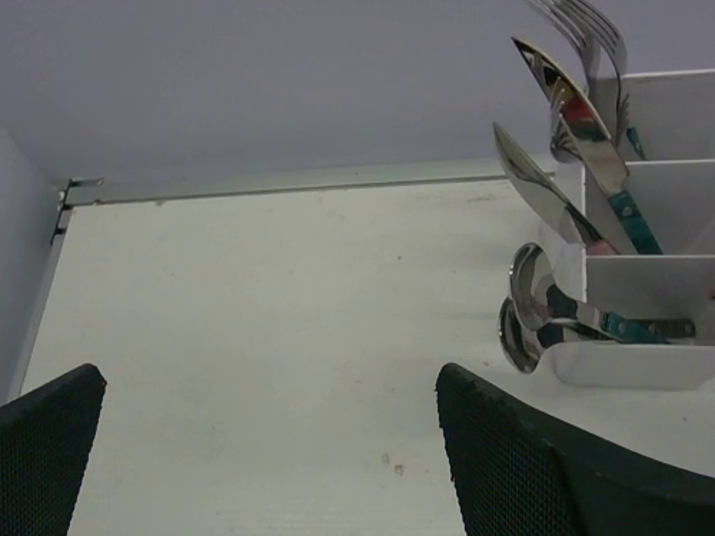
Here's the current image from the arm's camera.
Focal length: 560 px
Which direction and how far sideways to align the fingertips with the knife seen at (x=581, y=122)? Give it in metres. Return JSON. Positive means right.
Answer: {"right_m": 0.169}
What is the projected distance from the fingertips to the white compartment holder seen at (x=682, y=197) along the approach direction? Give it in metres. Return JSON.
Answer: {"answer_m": 0.193}
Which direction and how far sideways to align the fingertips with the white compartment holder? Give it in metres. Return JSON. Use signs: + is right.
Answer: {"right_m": 0.246}
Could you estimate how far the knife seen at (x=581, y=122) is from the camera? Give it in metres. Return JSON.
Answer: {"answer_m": 0.306}
